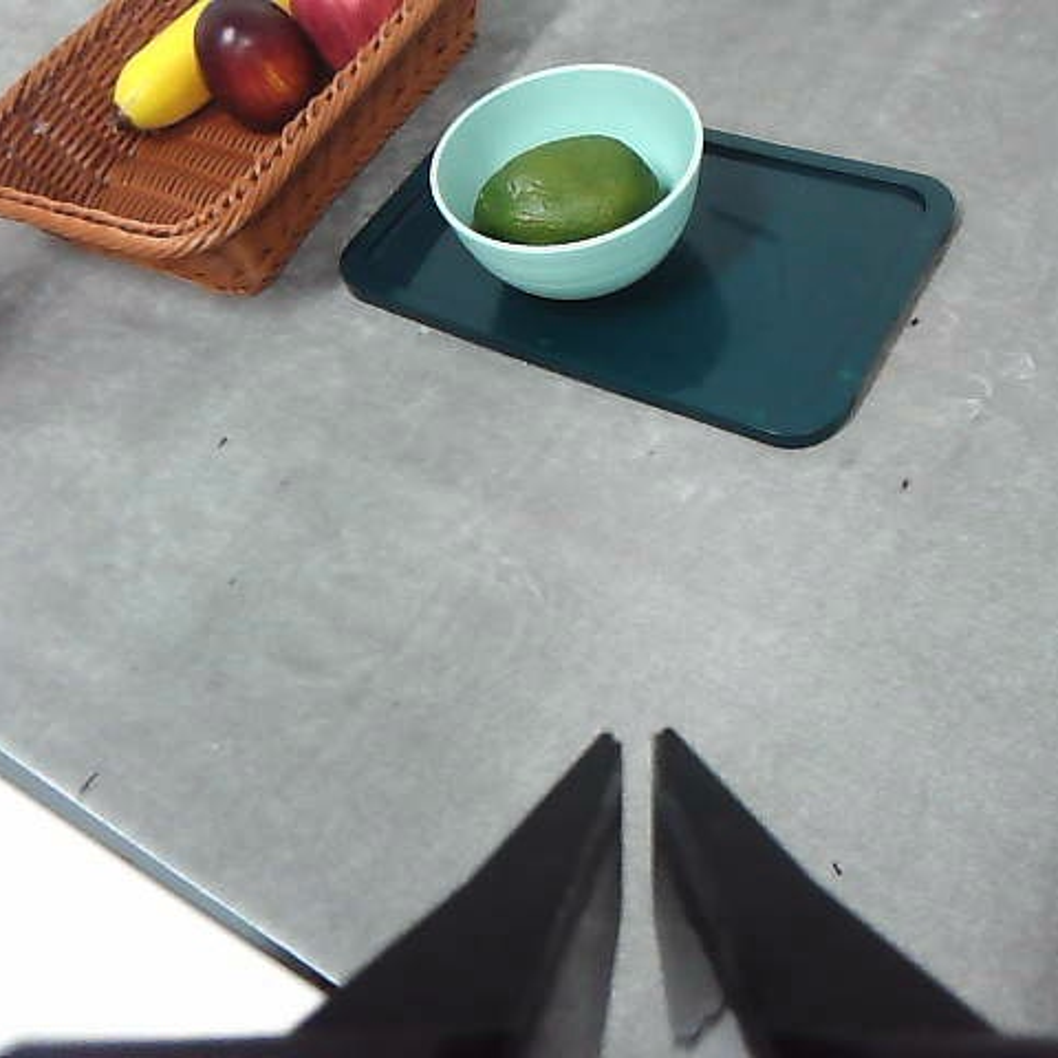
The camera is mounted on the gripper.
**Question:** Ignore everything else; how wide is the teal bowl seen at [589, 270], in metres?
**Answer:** roughly 0.115 m

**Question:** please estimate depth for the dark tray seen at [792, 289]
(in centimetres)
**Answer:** roughly 44.4 cm

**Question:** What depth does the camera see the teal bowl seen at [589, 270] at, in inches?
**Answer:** roughly 16.4 in

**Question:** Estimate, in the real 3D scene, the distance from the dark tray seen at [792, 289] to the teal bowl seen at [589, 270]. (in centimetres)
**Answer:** roughly 9.4 cm

